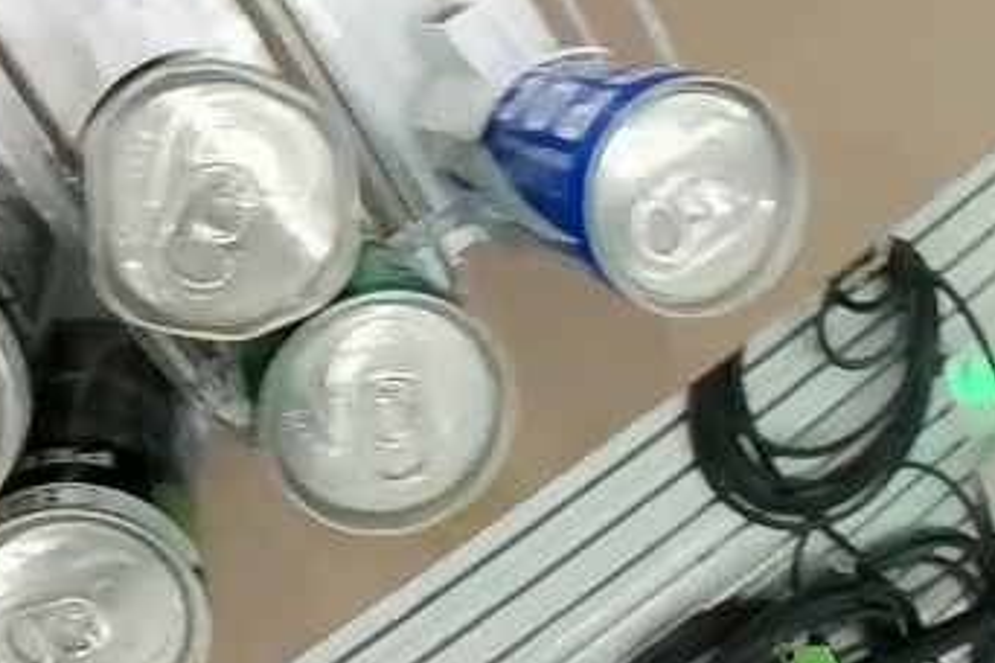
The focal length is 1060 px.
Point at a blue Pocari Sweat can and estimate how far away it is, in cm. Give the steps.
Position in the image: (661, 175)
Endpoints: (584, 262), (715, 80)
Apparent size = √((715 - 584)² + (262 - 80)²) = 224 px
Real size ≈ 4.7 cm
Distance from the camera = focal length × real size / apparent size = 1060 × 4.7 / 224 = 22.2 cm
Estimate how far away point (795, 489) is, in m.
0.606
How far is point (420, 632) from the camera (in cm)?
56.3
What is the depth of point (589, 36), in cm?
34.3
